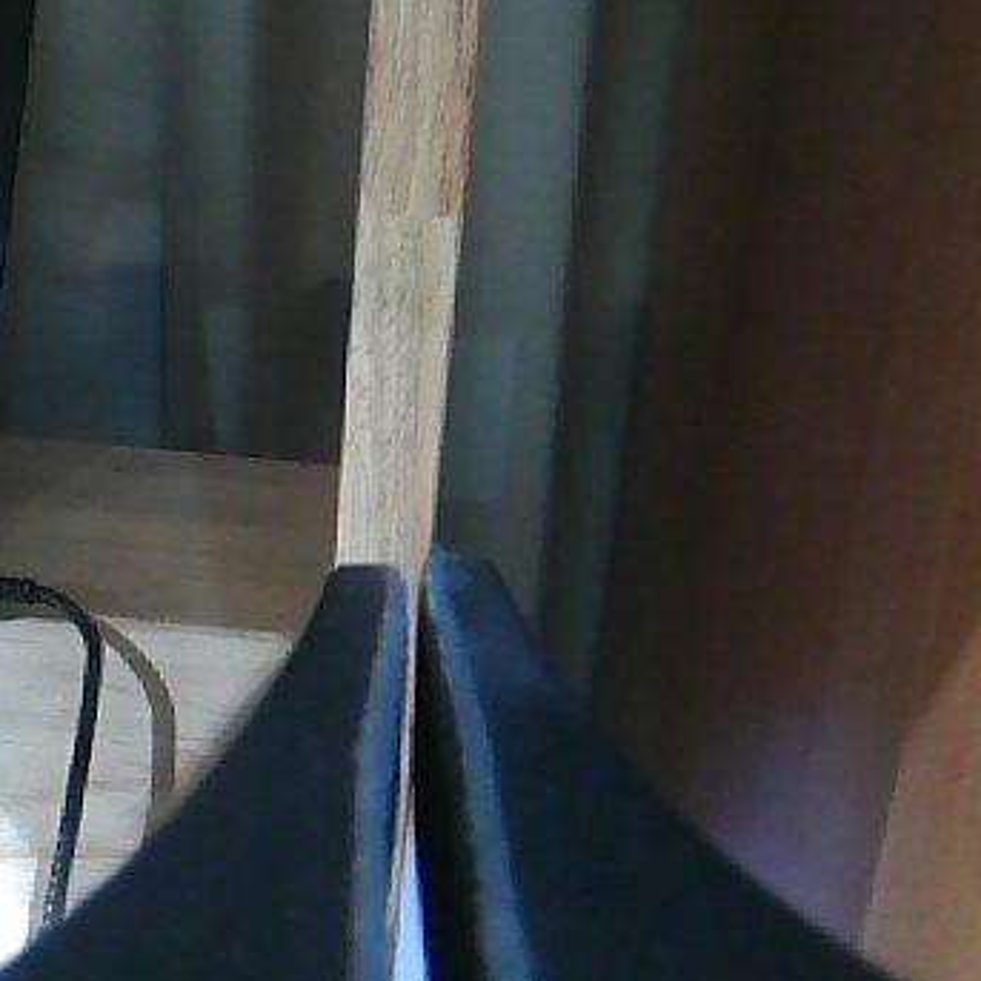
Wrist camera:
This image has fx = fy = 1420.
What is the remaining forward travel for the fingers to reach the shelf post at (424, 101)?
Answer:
12.7 cm
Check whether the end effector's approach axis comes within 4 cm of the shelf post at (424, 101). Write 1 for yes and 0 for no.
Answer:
1
